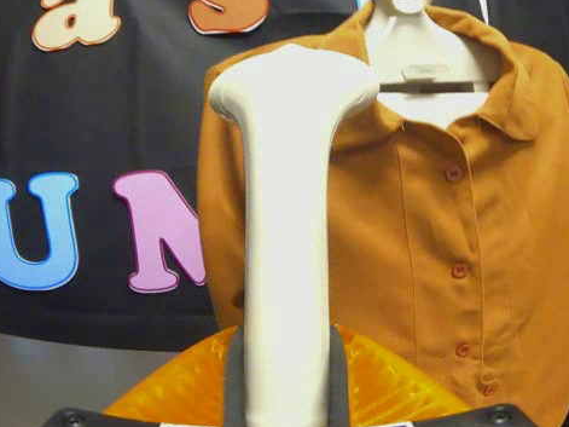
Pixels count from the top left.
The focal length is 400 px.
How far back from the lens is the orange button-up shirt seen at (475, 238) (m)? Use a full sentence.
Looking through the camera, the orange button-up shirt seen at (475, 238) is about 0.330 m away.
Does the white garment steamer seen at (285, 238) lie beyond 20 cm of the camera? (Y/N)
N
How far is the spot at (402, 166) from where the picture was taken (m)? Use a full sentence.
The spot at (402, 166) lies at roughly 0.325 m from the camera.
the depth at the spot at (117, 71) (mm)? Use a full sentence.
From where the picture was taken, the spot at (117, 71) is about 783 mm away.
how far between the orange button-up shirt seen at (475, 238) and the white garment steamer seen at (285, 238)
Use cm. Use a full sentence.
A string stretched from the orange button-up shirt seen at (475, 238) to the white garment steamer seen at (285, 238) would measure 26.1 cm.
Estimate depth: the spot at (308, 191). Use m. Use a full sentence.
Seen from the camera, the spot at (308, 191) lies at a depth of 0.141 m.
